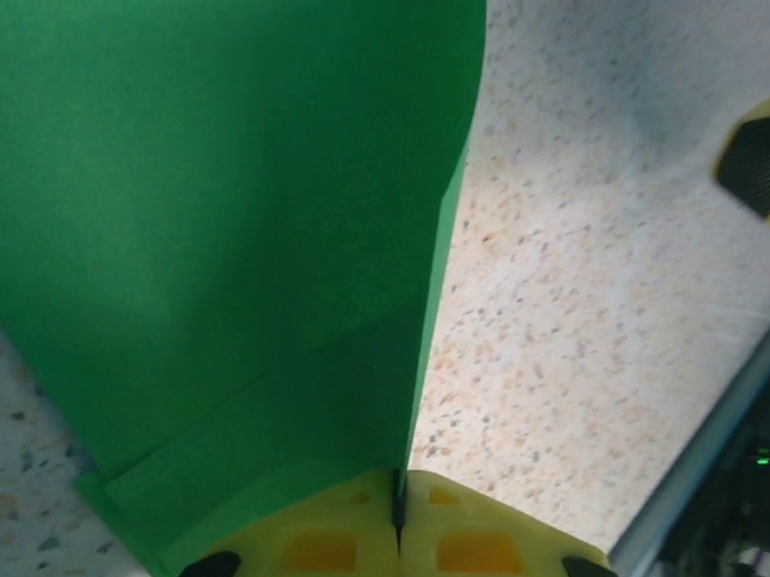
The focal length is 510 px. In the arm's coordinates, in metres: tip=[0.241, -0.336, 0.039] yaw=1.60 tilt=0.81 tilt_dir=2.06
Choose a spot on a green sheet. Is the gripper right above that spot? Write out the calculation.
Green sheet: at (217, 182)
Going straight down, the gripper lands at: (322, 456)
Gap right in the picture ≈ -0.022 m
Gap up in the picture ≈ 0.058 m
Picture right, in the arm's axes = (cos(yaw), sin(yaw)) = (cos(1.60), sin(1.60)) = (-0.029, 1.000)
Picture up, in the arm's axes = (-sin(yaw), cos(yaw)) = (-1.000, -0.029)
Move = gap right · picture right + gap up · picture up = -0.022 · (-0.029, 1.000) + 0.058 · (-1.000, -0.029) = (-0.057, -0.024) m
Target = tip + move = (0.241, -0.336) + (-0.057, -0.024) = (0.184, -0.360) m
Distance to move = √((-0.057)² + (-0.024)²) = 0.062 m
Lined up (within 0.02 m)? 0.062 ≥ 0.02, so no
